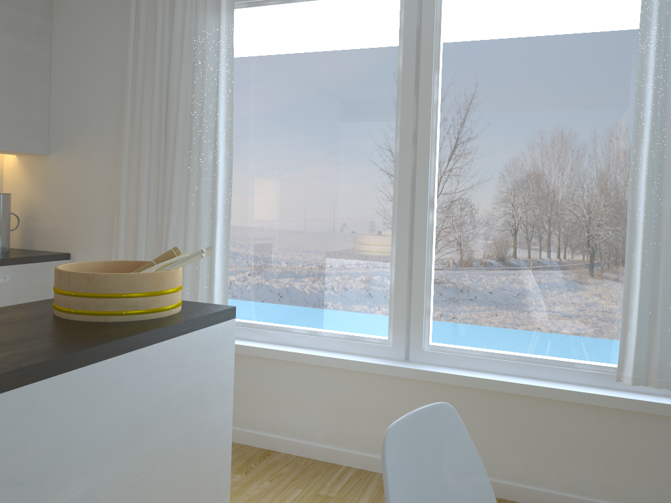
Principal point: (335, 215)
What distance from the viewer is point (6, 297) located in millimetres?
3169

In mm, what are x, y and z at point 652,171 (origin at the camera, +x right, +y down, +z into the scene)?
(1275, -176, 2335)

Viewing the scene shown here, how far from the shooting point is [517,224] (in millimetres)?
2688

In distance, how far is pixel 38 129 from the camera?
140 inches

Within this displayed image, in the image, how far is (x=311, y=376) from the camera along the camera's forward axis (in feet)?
9.76

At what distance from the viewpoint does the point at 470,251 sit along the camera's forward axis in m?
2.77

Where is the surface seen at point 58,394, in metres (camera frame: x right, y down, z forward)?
(-0.61, 0.39, 1.27)

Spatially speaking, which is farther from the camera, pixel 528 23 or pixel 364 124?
pixel 364 124

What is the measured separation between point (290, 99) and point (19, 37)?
1.69 metres

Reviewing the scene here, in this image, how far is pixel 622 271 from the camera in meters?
2.53

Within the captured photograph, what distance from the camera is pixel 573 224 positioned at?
2.60 metres

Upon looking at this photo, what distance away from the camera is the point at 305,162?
10.1 feet

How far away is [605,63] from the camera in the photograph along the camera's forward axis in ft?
8.37

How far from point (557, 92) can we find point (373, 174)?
940 mm

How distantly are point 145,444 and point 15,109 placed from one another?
2.61m

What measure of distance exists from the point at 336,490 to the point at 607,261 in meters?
1.59

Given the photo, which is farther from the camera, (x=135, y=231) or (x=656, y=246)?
(x=135, y=231)

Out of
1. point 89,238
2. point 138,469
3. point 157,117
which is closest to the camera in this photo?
point 138,469

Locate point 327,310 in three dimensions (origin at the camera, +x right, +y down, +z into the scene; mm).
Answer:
(-39, 499, 3039)

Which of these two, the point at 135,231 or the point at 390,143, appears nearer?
the point at 390,143

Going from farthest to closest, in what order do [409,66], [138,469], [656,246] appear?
[409,66] > [656,246] > [138,469]

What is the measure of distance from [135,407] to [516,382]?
1.71 m

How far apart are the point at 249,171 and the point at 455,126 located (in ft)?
3.76
